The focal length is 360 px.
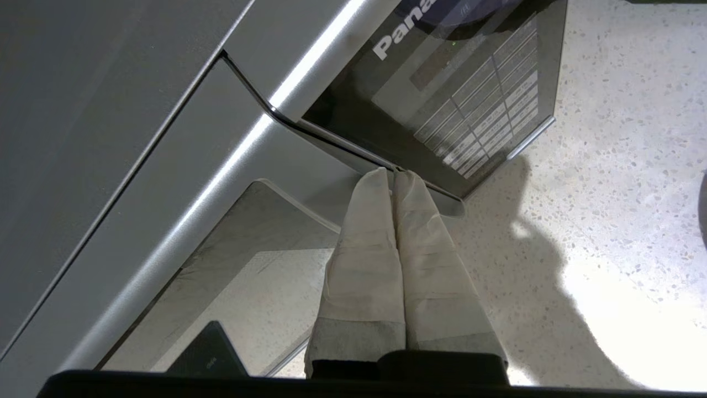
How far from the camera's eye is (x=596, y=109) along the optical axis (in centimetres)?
27.8

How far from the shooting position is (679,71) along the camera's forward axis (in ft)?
0.837

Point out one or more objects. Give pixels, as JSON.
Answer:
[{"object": "curved handle strip", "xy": [309, 160]}, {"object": "keypad panel", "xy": [486, 110]}]

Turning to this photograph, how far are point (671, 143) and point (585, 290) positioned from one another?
12.5cm

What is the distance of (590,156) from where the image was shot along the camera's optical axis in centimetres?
27.9

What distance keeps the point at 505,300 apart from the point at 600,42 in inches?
8.84

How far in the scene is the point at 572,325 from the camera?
0.919 feet

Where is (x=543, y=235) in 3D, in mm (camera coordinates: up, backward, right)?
(-29, -293, 157)

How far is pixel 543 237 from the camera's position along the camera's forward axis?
0.293 metres

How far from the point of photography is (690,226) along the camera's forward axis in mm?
249

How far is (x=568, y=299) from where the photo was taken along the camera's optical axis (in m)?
0.283

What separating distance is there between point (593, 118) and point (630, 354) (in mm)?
182

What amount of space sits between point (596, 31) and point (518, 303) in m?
0.231

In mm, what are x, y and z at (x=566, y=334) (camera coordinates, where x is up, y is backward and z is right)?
(-108, -282, 171)

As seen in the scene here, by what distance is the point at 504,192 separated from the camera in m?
0.310
